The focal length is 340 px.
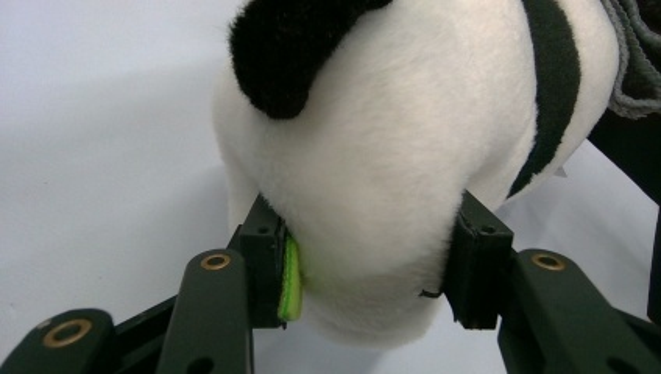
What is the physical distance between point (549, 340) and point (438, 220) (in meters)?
0.03

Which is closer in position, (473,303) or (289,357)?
(473,303)

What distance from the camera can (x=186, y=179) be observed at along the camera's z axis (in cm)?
16.7

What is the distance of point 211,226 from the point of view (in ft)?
0.53

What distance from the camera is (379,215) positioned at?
0.08 metres

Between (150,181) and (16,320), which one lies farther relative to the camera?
(150,181)

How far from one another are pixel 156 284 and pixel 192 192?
4.6 centimetres

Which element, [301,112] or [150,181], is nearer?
[301,112]

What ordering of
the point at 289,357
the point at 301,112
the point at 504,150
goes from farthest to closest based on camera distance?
the point at 289,357
the point at 504,150
the point at 301,112

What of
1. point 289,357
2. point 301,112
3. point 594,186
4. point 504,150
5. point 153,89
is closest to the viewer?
point 301,112

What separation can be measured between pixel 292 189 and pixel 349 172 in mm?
15

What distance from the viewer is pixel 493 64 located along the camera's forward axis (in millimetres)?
104

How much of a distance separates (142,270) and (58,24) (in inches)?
5.68

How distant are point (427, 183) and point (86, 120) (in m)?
0.16

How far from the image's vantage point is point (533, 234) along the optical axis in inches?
10.88

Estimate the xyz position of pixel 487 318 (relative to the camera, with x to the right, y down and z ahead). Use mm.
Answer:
(37, 31, 79)

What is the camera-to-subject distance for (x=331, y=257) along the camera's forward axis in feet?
0.28

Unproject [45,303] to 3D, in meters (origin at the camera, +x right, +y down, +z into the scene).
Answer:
(-0.100, 0.041, 0.118)

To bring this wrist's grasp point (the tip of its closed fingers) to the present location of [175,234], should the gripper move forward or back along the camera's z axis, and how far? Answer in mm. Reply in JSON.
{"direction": "forward", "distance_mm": 38}

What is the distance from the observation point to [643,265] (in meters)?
0.33

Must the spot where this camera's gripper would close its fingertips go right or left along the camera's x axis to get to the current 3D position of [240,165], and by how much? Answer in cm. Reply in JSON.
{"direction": "left", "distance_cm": 3.5}

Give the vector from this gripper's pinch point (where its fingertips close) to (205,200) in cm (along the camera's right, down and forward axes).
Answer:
(-7.1, -0.1, 5.2)

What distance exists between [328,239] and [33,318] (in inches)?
4.37

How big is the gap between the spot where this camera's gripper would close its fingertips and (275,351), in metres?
0.08

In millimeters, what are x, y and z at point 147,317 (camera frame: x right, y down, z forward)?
(-35, 25, 64)

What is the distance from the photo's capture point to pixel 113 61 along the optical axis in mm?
182

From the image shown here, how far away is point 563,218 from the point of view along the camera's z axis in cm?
31.1
